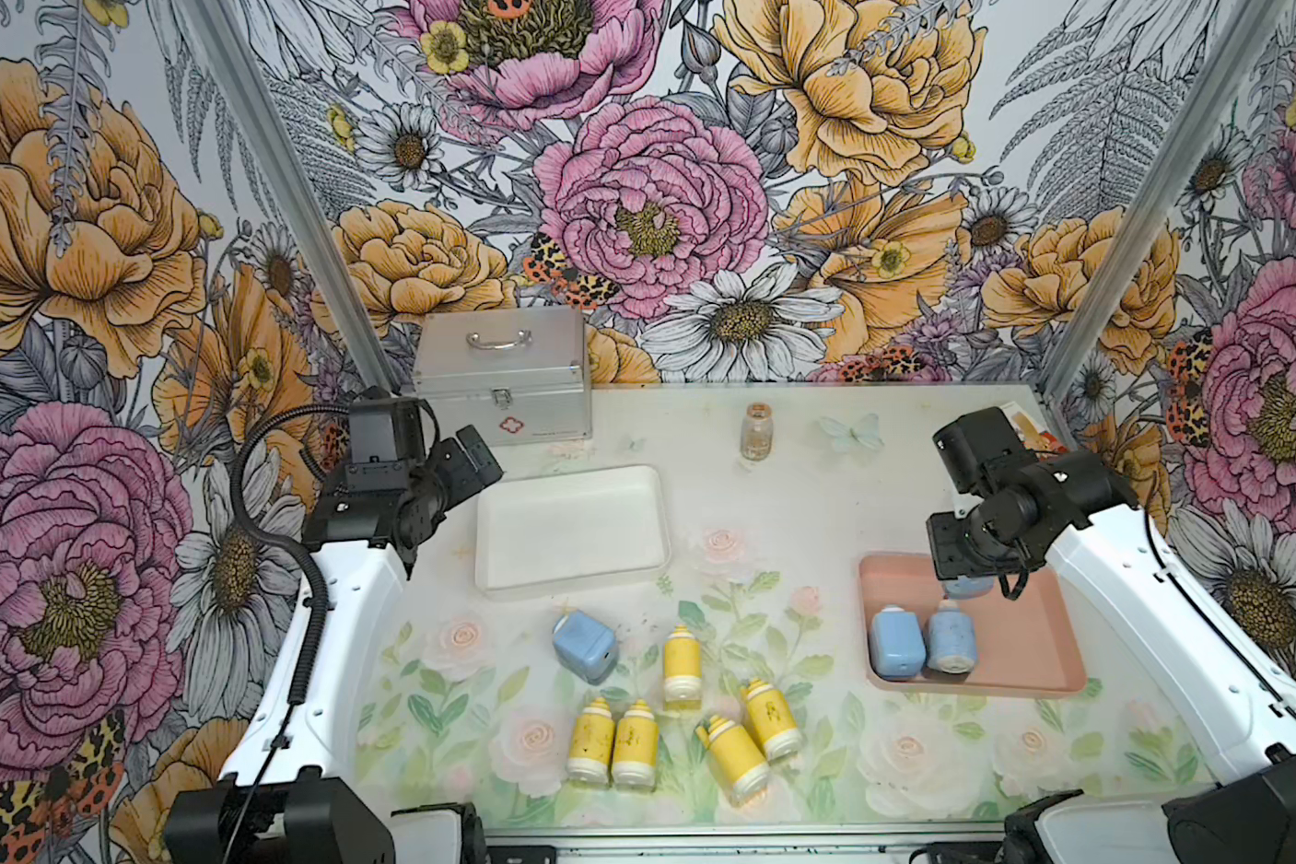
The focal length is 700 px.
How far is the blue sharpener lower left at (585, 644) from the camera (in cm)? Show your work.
Real span: about 9.7 cm
Endpoints: (554, 620), (616, 667)
Span in pixels = sqrt((616 - 554)^2 + (667 - 620)^2) = 78 px
Distance from the camera = focal length * real span / span in pixels = 700 * 9.7 / 78 = 87.1 cm
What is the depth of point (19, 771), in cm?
58.9
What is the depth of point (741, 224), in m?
1.04
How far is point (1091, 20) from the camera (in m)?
0.83
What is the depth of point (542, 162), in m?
0.96
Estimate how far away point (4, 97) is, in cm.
57.2
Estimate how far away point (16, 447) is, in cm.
58.5
